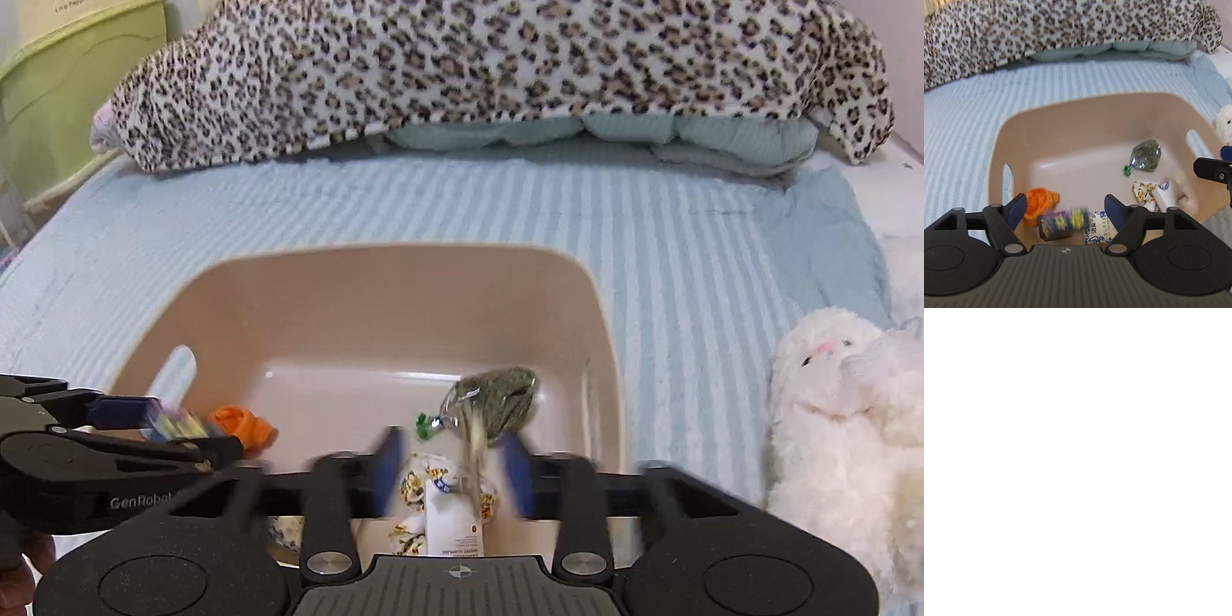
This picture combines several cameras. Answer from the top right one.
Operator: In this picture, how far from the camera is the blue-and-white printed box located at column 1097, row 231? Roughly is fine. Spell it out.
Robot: twenty-one centimetres
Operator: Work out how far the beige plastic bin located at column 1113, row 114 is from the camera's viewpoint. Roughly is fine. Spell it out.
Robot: twenty-six centimetres
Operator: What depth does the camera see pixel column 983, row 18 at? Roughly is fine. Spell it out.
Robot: thirty-six centimetres
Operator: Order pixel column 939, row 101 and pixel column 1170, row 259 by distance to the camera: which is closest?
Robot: pixel column 1170, row 259
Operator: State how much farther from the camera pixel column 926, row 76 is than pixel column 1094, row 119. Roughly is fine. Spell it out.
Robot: seventeen centimetres
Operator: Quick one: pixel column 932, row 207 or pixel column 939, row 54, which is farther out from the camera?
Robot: pixel column 939, row 54
